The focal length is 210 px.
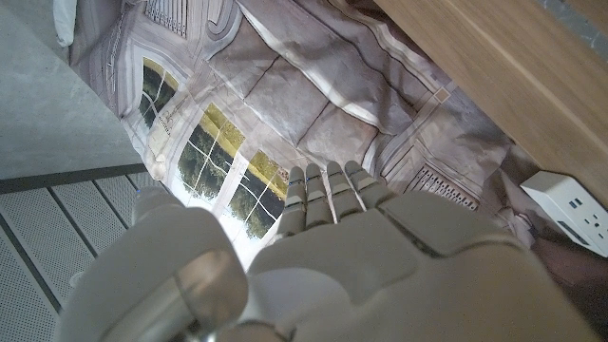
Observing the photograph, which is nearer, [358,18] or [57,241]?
[358,18]

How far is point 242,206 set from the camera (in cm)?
63.8

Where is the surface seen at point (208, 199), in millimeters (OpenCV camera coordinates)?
(-282, 69, 662)

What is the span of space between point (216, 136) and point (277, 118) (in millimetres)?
180

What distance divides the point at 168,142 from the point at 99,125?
893mm

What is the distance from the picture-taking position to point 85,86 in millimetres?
978

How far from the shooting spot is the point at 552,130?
330mm

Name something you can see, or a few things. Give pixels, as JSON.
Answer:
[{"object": "white power strip", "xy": [573, 211]}]

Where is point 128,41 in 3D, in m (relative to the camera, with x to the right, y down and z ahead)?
(-0.540, -0.392, 0.674)

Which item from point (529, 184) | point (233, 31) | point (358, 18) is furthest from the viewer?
point (233, 31)

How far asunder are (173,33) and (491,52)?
31.01 inches

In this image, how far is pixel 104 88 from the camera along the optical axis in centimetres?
78.7

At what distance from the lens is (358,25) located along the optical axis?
503mm

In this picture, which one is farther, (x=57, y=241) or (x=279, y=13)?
(x=57, y=241)

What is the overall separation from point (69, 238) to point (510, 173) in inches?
70.39

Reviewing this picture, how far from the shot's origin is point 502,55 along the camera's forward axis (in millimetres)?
305

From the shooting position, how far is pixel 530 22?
0.785 feet

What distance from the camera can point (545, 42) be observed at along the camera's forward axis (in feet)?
0.791
